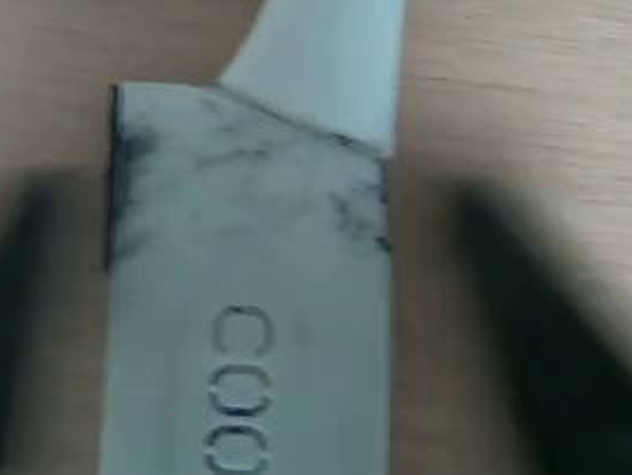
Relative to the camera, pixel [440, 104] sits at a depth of 14.2 centimetres.
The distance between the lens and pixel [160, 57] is 13.2 centimetres.
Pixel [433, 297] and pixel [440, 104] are 3.4 centimetres apart.
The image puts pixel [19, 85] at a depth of 12.7 centimetres.
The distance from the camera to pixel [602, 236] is 14.5 centimetres.
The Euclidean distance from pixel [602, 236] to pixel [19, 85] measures 10.6 centimetres.
